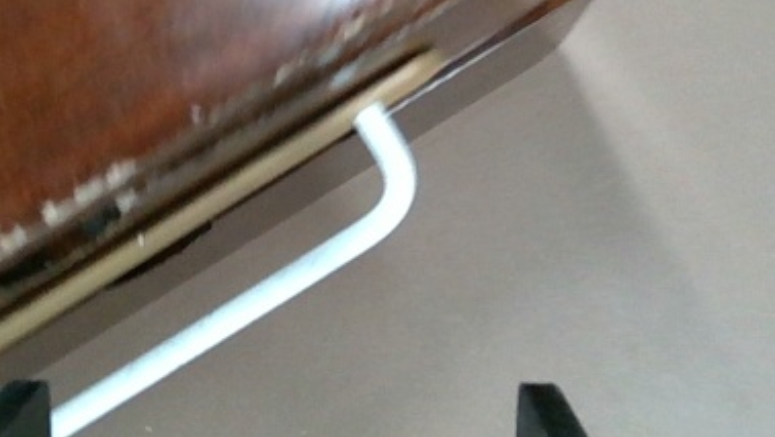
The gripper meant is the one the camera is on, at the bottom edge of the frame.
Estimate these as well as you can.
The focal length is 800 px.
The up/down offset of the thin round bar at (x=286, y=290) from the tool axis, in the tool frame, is 1.7 cm up.
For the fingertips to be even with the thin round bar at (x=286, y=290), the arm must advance 3.7 cm.
